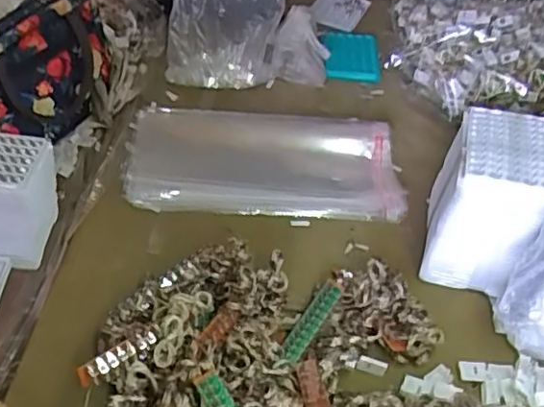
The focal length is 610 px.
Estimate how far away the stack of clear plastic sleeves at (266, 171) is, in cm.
77.7
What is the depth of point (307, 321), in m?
0.611
